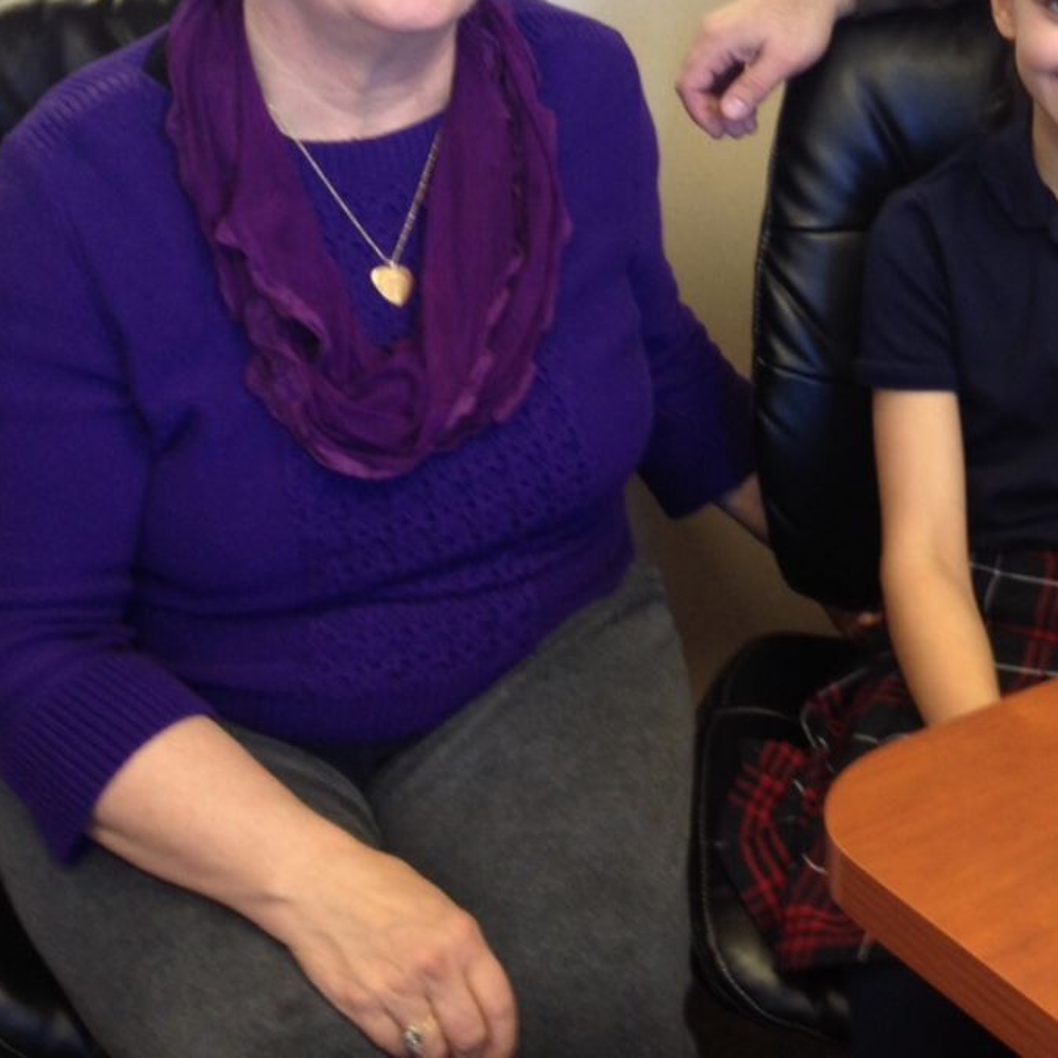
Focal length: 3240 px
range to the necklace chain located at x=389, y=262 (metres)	1.79
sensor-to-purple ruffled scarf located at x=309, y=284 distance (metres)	1.73
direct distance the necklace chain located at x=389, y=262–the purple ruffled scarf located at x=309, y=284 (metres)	0.07
